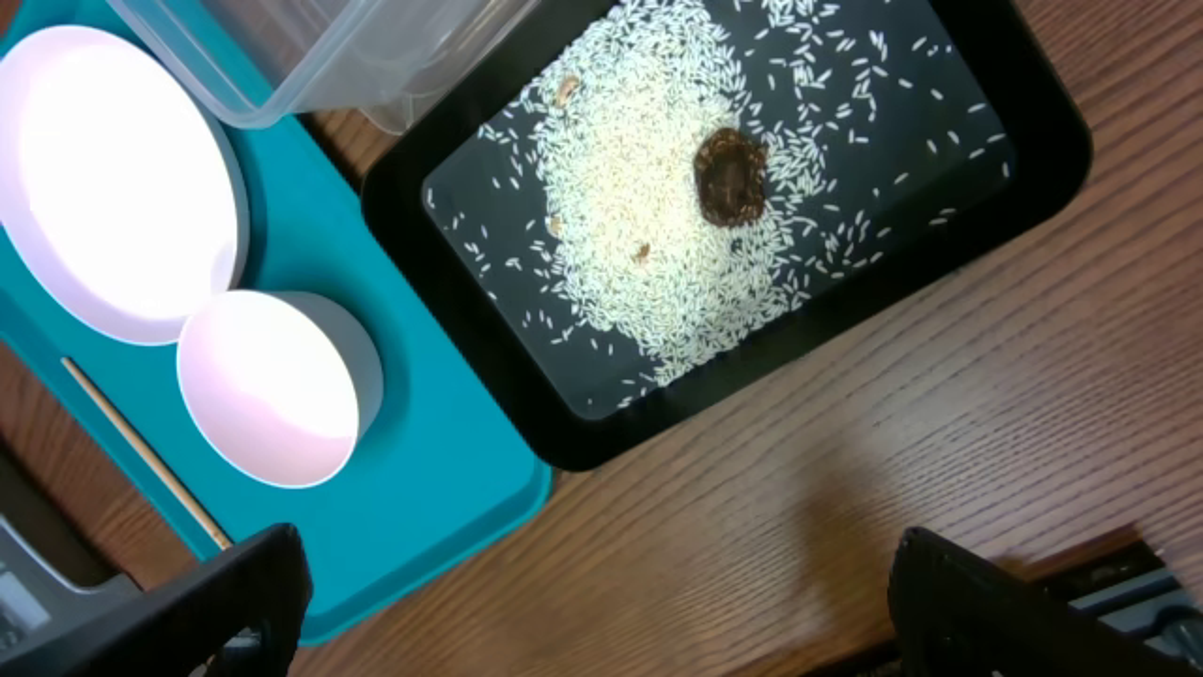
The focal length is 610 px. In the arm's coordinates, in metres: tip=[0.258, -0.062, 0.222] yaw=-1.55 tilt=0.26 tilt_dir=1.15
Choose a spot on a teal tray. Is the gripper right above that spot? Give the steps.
Teal tray: at (444, 480)
Going straight down, the gripper lands at: (704, 265)
Offset right in the picture ~ -0.156 m
Offset up in the picture ~ -0.148 m
Picture right, in the arm's axes = (cos(yaw), sin(yaw)) = (cos(-1.55), sin(-1.55)) = (0.021, -1.000)
Picture up, in the arm's axes = (-sin(yaw), cos(yaw)) = (1.000, 0.021)
Move = offset right * picture right + offset up * picture up = -0.156 * (0.021, -1.000) + (-0.148) * (1.000, 0.021) = (-0.151, 0.153) m
New position = tip + move = (0.258, -0.062) + (-0.151, 0.153) = (0.107, 0.091) m
Length of the move = sqrt((-0.151)**2 + 0.153**2) = 0.215 m
Lined up (within 0.02 m)? 0.215 >= 0.02, so no
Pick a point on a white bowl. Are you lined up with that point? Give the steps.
White bowl: at (277, 360)
Going straight down, the gripper lands at: (704, 265)
Offset right in the picture ~ -0.260 m
Offset up in the picture ~ -0.072 m
Picture right, in the arm's axes = (cos(yaw), sin(yaw)) = (cos(-1.55), sin(-1.55)) = (0.021, -1.000)
Picture up, in the arm's axes = (-sin(yaw), cos(yaw)) = (1.000, 0.021)
Move = offset right * picture right + offset up * picture up = -0.260 * (0.021, -1.000) + (-0.072) * (1.000, 0.021) = (-0.077, 0.258) m
New position = tip + move = (0.258, -0.062) + (-0.077, 0.258) = (0.181, 0.196) m
Length of the move = sqrt((-0.077)**2 + 0.258**2) = 0.269 m
Lined up (within 0.02 m)? 0.269 >= 0.02, so no
